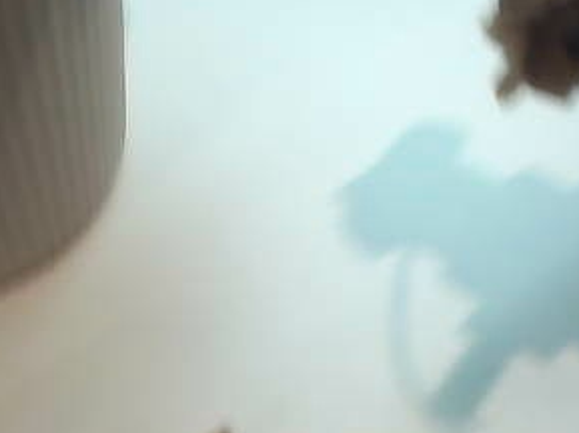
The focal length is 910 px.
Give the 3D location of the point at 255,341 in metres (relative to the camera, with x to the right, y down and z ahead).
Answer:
(-0.015, 0.056, 0.403)

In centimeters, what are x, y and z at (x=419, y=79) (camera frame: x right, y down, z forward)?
(6.8, -7.1, 48.9)

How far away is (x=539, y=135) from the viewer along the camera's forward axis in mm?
475

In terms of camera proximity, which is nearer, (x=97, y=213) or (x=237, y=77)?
(x=97, y=213)

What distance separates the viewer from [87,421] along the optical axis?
377 mm

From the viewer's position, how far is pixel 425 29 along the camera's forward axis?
50.8 cm

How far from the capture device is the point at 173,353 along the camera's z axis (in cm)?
39.7

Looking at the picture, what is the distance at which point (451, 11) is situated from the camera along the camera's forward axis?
1.693ft

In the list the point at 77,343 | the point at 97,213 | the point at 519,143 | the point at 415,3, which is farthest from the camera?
the point at 415,3

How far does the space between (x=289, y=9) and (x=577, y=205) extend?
18.5cm

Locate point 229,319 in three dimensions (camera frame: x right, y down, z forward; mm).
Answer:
(-27, 47, 408)

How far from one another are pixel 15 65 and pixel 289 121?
195mm

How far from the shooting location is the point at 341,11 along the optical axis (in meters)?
0.511

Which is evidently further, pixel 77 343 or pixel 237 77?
pixel 237 77

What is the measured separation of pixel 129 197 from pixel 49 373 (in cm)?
9.7

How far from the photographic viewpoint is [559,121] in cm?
48.0

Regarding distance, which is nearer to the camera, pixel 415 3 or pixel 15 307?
pixel 15 307

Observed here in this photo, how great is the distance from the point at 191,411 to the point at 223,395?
0.051ft

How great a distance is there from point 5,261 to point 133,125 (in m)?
0.107

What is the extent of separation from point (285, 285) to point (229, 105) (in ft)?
0.354

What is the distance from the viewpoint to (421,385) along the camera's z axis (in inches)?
15.64

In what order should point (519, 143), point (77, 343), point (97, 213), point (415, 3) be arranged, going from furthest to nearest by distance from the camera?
point (415, 3) → point (519, 143) → point (97, 213) → point (77, 343)

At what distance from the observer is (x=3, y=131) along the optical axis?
1.043 feet
